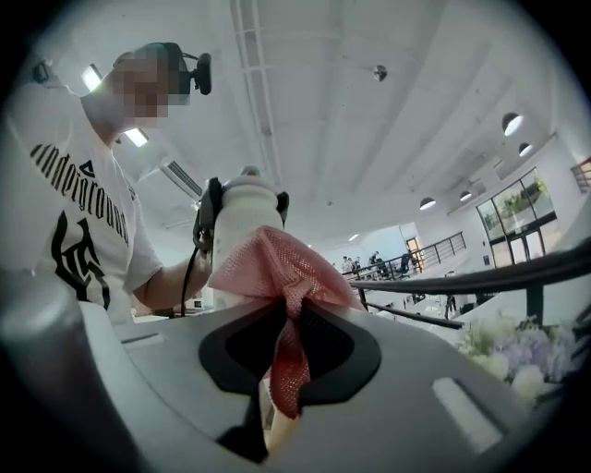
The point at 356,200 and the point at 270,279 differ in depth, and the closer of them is the point at 270,279.
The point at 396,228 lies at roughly 521cm from the camera.
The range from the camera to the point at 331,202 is 389cm.
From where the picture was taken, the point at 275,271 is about 11cm away.
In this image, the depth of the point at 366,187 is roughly 436cm.
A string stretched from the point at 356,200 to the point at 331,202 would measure 144cm.
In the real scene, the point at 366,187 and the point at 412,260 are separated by 349cm, point to point.
